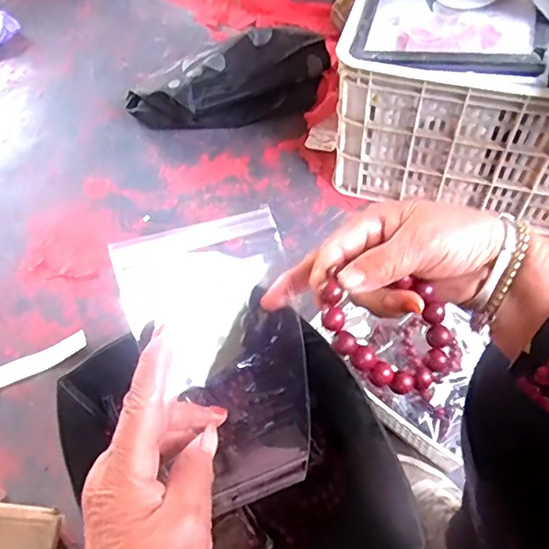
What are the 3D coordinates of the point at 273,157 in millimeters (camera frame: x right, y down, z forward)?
(-2, -254, 1182)

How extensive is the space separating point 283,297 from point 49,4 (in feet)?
5.506

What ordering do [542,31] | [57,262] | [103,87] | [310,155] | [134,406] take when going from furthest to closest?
[103,87] > [310,155] > [57,262] > [542,31] > [134,406]

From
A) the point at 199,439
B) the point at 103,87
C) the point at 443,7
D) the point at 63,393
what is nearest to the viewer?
the point at 199,439

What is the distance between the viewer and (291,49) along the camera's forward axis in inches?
49.32

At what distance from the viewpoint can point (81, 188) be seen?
116.7cm

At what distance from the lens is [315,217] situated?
107.4cm

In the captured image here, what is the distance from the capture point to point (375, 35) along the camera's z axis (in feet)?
3.072

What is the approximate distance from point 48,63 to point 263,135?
2.065ft

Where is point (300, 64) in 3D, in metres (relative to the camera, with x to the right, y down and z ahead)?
(0.057, -0.462, 1.199)

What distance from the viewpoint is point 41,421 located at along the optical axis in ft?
2.757

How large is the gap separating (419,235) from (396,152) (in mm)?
703

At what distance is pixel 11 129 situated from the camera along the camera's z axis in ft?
4.160

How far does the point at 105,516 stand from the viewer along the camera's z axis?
24.5cm

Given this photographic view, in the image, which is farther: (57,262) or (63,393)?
(57,262)

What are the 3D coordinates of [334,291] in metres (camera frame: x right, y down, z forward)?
(0.034, 0.010, 0.311)

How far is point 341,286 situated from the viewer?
0.309 m

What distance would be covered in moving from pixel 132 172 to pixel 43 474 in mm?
643

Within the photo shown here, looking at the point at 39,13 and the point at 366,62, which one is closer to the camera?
the point at 366,62

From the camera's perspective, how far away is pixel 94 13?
1568 millimetres

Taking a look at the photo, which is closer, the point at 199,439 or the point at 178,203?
the point at 199,439

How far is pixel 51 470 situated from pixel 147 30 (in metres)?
1.167

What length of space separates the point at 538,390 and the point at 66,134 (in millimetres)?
1198
